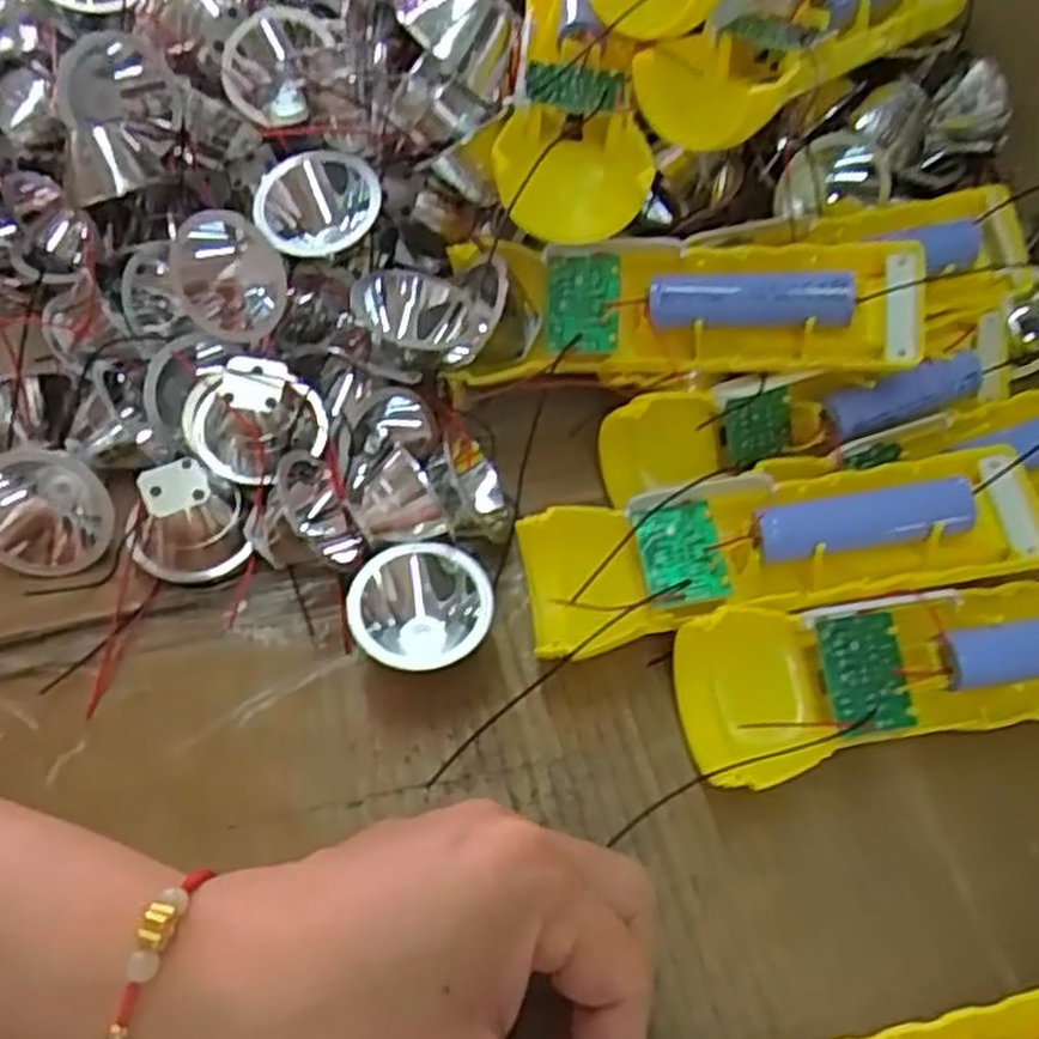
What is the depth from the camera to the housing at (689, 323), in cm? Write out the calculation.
Edge pixels: (487, 341), (925, 335)
Real size across the line of sight ≈ 14.4 cm
Apparent size = √((925 - 487)² + (341 - 335)²) = 438 px
Focal length ≈ 940 px
Depth = focal length × real size / apparent size = 940 × 14.4 / 438 = 30.9 cm
